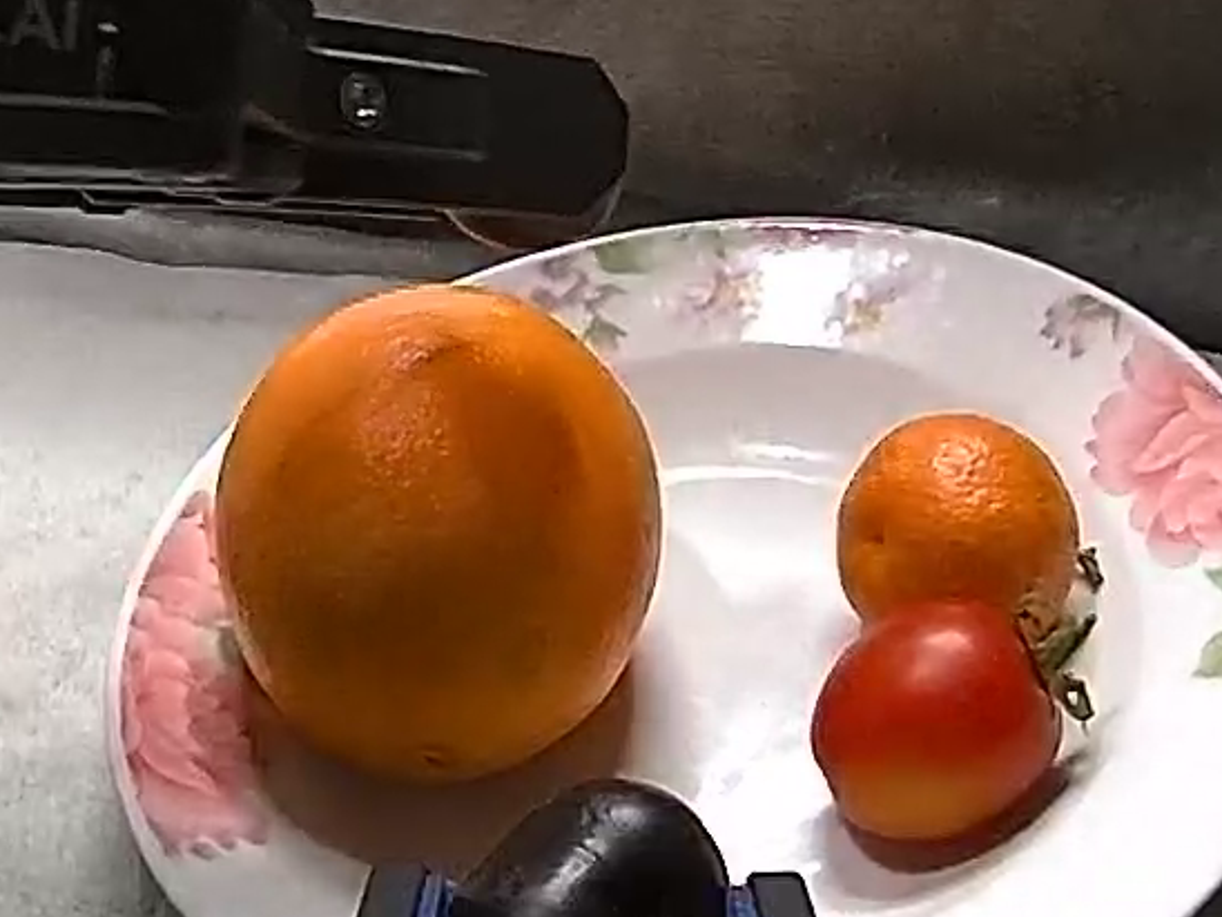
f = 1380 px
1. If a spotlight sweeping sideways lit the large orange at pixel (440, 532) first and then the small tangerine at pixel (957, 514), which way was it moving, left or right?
right
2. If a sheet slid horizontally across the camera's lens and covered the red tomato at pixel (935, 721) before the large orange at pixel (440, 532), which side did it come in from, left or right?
right
